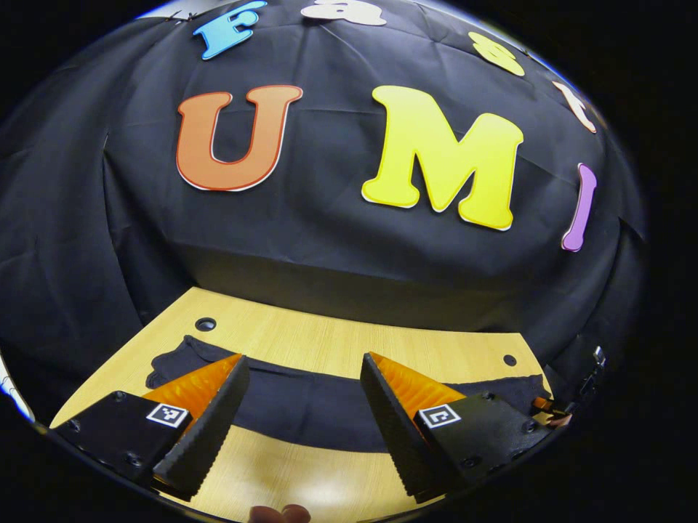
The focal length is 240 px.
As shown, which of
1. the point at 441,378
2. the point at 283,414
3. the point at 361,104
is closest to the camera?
the point at 283,414

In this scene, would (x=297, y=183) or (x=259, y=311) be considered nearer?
(x=297, y=183)

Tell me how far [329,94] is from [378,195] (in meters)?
0.267

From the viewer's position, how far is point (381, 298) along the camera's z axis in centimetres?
55.4

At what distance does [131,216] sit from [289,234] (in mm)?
503

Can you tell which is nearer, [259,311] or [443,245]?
[443,245]

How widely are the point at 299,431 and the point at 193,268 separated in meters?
0.545

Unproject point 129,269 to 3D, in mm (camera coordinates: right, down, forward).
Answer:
(-692, 27, 493)

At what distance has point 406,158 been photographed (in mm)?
403

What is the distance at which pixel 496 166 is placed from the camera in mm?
388

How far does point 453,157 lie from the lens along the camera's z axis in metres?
0.392

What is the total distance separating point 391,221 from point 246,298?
459 mm

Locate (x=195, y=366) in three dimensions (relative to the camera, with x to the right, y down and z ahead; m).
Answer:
(-0.288, 0.235, 0.336)

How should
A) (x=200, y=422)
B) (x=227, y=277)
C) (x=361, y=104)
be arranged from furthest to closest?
(x=227, y=277), (x=361, y=104), (x=200, y=422)

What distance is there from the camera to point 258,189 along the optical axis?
0.440 meters

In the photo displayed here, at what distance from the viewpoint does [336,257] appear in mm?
497

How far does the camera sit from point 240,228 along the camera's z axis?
1.553 feet

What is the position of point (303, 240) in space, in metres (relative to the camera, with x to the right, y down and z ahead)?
(-0.096, -0.050, 0.484)

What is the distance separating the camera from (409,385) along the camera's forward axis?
0.104m

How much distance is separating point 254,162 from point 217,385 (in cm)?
46.9

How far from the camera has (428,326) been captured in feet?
2.016

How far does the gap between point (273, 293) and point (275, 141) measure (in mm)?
422

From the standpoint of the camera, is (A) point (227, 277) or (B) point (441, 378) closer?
(B) point (441, 378)
